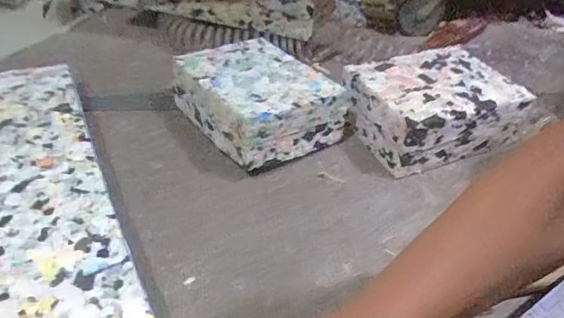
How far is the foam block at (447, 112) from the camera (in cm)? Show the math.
Opposite edges: (360, 139), (533, 92)
Actual size ≈ 26.2 cm
Apparent size = sqrt((533 - 360)^2 + (139 - 92)^2) = 179 px
Focal length ≈ 450 px
Distance = focal length * actual size / apparent size = 450 * 26.2 / 179 = 65.9 cm
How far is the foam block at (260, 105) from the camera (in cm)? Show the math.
Opposite edges: (175, 104), (348, 104)
Actual size ≈ 24.9 cm
Apparent size = 348 - 175 = 173 px
Distance = focal length * actual size / apparent size = 450 * 24.9 / 173 = 64.8 cm
